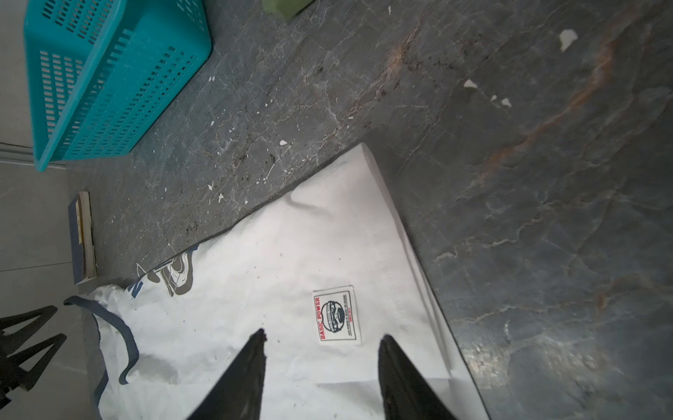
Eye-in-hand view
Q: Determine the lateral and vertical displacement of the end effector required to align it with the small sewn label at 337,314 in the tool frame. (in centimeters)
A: Aligning the claw with the small sewn label at 337,314 in the end effector's frame takes 0.8 centimeters to the right and 7.6 centimeters down.
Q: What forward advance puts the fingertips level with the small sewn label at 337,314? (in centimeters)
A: The approach-axis offset between the TCP and the small sewn label at 337,314 is 8.0 centimeters.
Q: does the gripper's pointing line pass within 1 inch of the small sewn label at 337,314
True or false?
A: false
